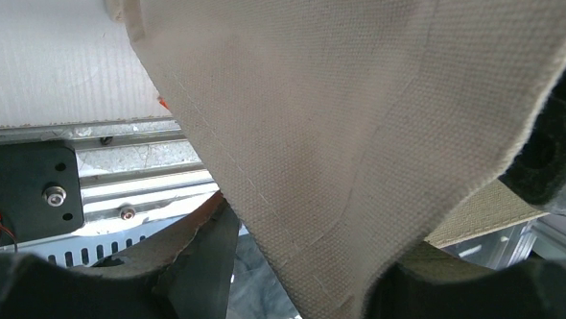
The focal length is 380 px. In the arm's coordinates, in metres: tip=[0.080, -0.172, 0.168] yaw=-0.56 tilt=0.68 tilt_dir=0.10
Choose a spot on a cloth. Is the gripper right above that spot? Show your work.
Cloth: at (343, 83)
Where the gripper would land: (173, 83)
Gap right in the picture: about -0.011 m (measured in the arm's xy plane; from this camera angle, the point appears right of the landing spot)
Gap up in the picture: about 0.058 m
Picture right, in the arm's axes = (cos(yaw), sin(yaw)) = (cos(-0.56), sin(-0.56)) = (0.847, -0.531)
Picture up, in the arm's axes = (-sin(yaw), cos(yaw)) = (0.531, 0.847)
Move = gap right * picture right + gap up * picture up = -0.011 * (0.847, -0.531) + 0.058 * (0.531, 0.847) = (0.021, 0.055) m
Target = tip + move = (0.080, -0.172) + (0.021, 0.055) = (0.101, -0.117) m
Length of the move = sqrt(0.021^2 + 0.055^2) = 0.059 m
Lined up (within 0.02 m)? 0.059 >= 0.02, so no
